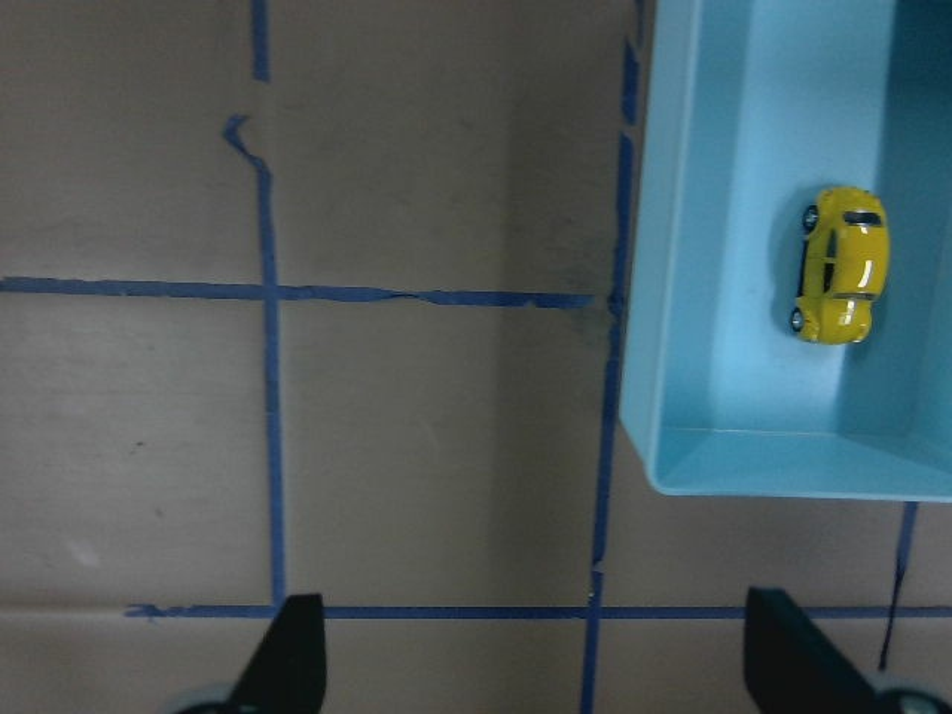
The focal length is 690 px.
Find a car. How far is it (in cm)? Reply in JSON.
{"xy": [844, 267], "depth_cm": 45.1}
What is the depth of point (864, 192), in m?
0.460
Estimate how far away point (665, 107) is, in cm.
39.8
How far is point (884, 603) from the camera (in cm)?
54.9
